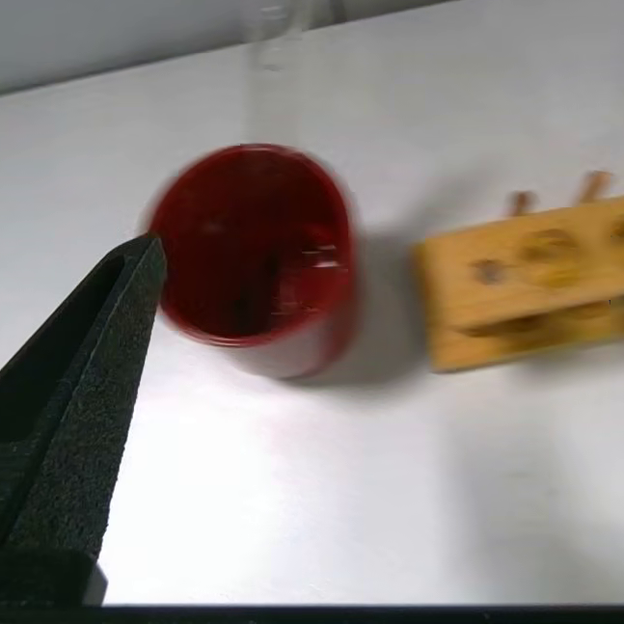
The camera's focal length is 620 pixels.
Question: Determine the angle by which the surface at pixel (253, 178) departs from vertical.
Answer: 6 deg

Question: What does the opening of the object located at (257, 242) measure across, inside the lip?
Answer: 3.0 in

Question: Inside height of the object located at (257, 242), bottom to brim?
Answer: 3.4 in

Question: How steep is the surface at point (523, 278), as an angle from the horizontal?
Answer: 5 deg

